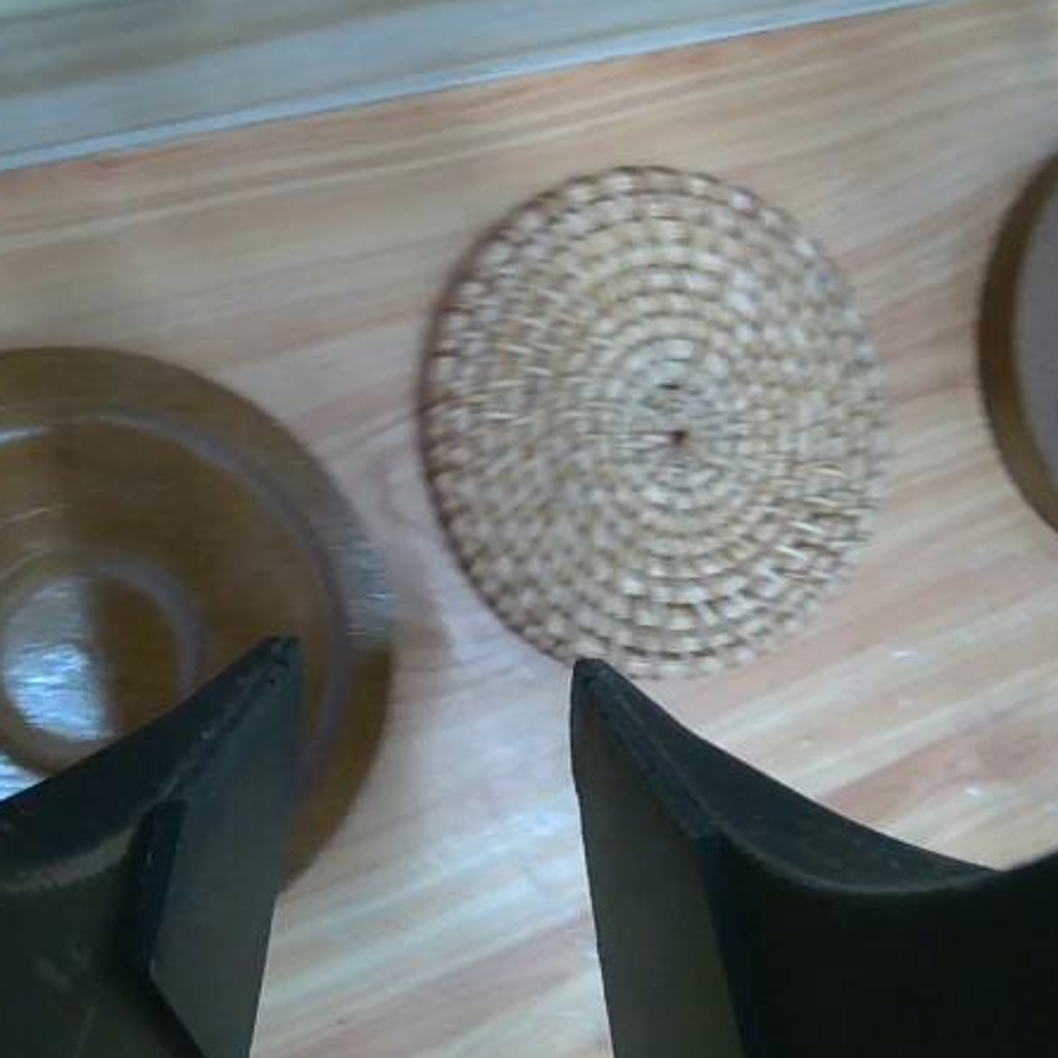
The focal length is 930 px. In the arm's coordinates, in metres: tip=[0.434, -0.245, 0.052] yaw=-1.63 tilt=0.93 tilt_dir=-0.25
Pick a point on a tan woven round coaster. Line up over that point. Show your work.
Tan woven round coaster: at (657, 405)
Going straight down, the gripper lands at: (390, 656)
Error right in the picture ~ 0.055 m
Error up in the picture ~ 0.052 m
Picture right, in the arm's axes = (cos(yaw), sin(yaw)) = (cos(-1.63), sin(-1.63)) = (-0.059, -0.998)
Picture up, in the arm's axes = (-sin(yaw), cos(yaw)) = (0.998, -0.059)
Move = error right * picture right + error up * picture up = 0.055 * (-0.059, -0.998) + 0.052 * (0.998, -0.059) = (0.049, -0.058) m
Goal = tip + move = (0.434, -0.245) + (0.049, -0.058) = (0.483, -0.303) m
Length of the move = sqrt(0.049**2 + (-0.058)**2) = 0.076 m
Lined up before moving (within 0.02 m)? 0.076 >= 0.02, so no
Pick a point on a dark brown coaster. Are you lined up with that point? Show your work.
Dark brown coaster: at (8, 562)
Going straight down, the gripper lands at: (390, 656)
Error right in the picture ~ -0.069 m
Error up in the picture ~ 0.016 m
Picture right, in the arm's axes = (cos(yaw), sin(yaw)) = (cos(-1.63), sin(-1.63)) = (-0.059, -0.998)
Picture up, in the arm's axes = (-sin(yaw), cos(yaw)) = (0.998, -0.059)
Move = error right * picture right + error up * picture up = -0.069 * (-0.059, -0.998) + 0.016 * (0.998, -0.059) = (0.020, 0.068) m
Goal = tip + move = (0.434, -0.245) + (0.020, 0.068) = (0.454, -0.177) m
Length of the move = sqrt(0.020**2 + 0.068**2) = 0.071 m
Lined up (within 0.02 m)? 0.071 >= 0.02, so no
